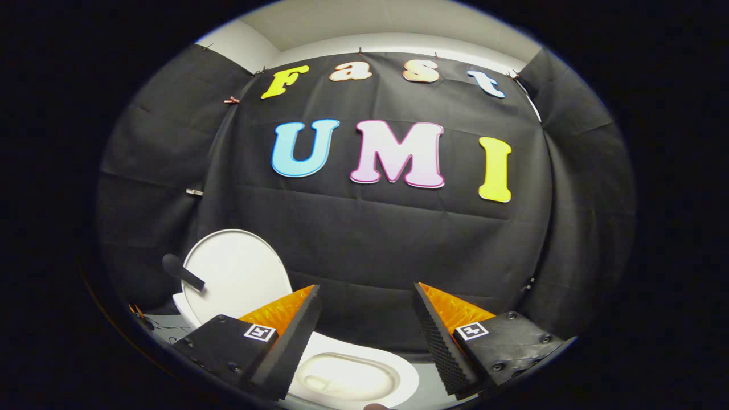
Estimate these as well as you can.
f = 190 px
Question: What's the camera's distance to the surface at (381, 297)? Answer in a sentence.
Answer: The camera sees the surface at (381, 297) at a depth of 65.1 centimeters.

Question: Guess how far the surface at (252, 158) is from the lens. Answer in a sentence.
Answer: By my estimate, the surface at (252, 158) is 81.7 centimeters from the camera.

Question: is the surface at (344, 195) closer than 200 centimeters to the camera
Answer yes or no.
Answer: yes

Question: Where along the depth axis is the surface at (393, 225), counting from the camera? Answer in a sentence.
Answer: Along the camera's viewing axis, the surface at (393, 225) is 66.2 centimeters out.

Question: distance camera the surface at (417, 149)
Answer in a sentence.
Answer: The surface at (417, 149) sits 66.1 centimeters from the camera.

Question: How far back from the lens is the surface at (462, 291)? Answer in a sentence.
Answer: Looking through the camera, the surface at (462, 291) is about 59.0 centimeters away.

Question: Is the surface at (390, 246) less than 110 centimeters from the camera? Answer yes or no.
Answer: yes

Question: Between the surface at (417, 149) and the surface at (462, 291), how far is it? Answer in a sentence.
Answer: Going straight from the surface at (462, 291) to the surface at (417, 149) covers 65.0 centimeters.

